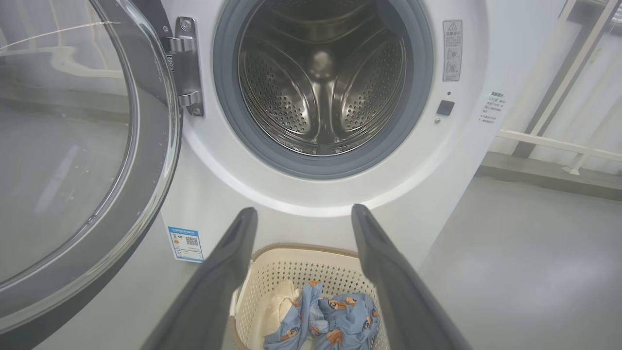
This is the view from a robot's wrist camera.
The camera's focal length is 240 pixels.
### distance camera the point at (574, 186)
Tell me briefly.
Looks like 50.5 inches.

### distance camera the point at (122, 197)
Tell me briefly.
Looks like 10.0 inches.

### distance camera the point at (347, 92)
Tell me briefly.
Looks like 27.5 inches.

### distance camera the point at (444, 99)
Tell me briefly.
Looks like 14.8 inches.

